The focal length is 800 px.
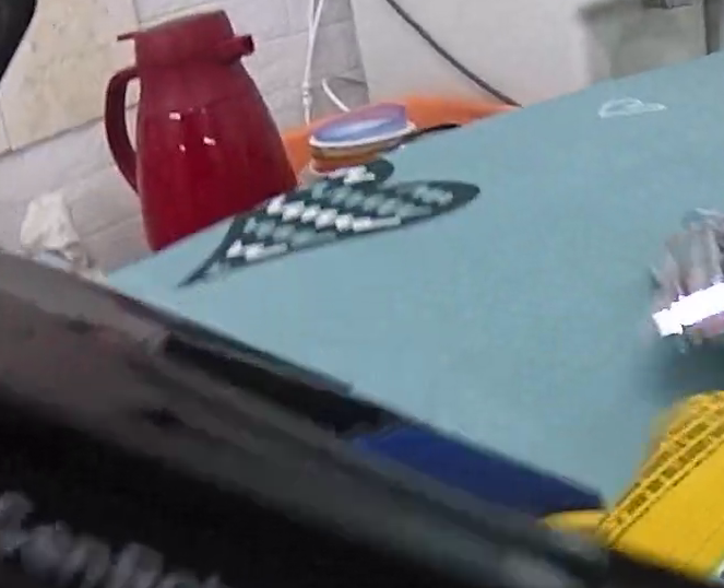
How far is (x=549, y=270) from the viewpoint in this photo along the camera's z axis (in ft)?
1.089

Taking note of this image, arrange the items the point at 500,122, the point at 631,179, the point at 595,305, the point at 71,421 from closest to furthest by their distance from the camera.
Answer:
the point at 71,421, the point at 595,305, the point at 631,179, the point at 500,122

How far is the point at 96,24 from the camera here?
3.198ft

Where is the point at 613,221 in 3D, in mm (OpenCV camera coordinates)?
(114, -36, 364)

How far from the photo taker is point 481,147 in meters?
0.511

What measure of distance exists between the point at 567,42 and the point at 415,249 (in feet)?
1.632

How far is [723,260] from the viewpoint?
223mm

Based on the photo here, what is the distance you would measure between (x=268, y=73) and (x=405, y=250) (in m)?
0.809

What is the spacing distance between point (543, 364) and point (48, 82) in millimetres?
892

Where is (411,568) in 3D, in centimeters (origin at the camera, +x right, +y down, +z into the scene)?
(0.3, 2.0, 5.8)

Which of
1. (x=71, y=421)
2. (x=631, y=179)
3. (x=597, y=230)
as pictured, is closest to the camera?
(x=71, y=421)

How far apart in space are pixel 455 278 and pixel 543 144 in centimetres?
18.4

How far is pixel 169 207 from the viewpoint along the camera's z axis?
0.642 metres

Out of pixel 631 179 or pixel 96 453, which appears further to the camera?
pixel 631 179

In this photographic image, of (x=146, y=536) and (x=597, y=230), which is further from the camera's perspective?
(x=597, y=230)

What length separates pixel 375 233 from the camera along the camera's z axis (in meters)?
0.412

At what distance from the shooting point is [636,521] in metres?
0.131

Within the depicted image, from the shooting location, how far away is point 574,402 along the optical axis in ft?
0.802

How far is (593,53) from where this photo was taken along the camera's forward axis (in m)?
0.776

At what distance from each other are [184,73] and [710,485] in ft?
1.862

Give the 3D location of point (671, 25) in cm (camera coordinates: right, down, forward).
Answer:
(31.9, -30.6, 81.4)

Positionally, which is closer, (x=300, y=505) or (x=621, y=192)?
(x=300, y=505)

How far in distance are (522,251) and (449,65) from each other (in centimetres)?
64.5
